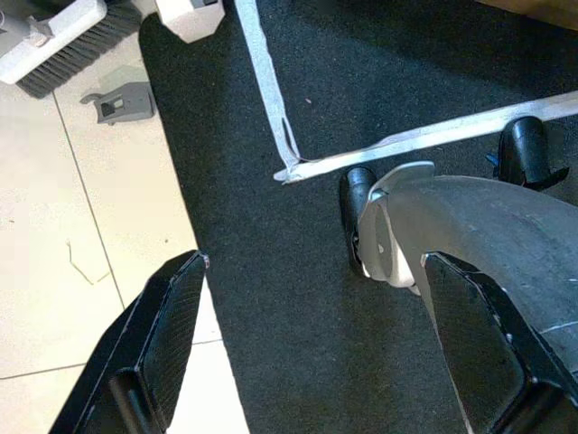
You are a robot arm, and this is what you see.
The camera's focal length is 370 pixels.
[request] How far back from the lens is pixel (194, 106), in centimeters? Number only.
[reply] 63
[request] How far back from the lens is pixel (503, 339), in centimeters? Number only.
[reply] 7
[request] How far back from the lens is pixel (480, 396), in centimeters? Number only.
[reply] 8
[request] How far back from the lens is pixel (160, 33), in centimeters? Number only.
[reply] 62
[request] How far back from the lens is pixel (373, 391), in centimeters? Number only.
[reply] 70
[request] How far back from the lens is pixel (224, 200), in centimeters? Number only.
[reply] 66
